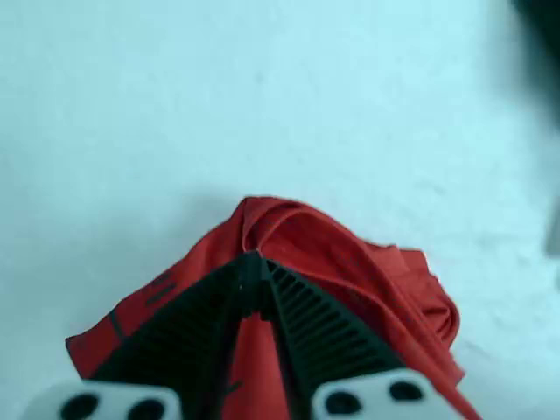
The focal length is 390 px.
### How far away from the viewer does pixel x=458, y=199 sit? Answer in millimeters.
about 205 millimetres

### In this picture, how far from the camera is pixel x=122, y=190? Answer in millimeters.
about 214 millimetres

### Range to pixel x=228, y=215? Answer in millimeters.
about 211 millimetres

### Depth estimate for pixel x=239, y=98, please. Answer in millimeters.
about 214 millimetres

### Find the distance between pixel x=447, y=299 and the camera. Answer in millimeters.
about 199 millimetres

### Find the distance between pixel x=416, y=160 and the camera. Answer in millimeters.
about 207 millimetres

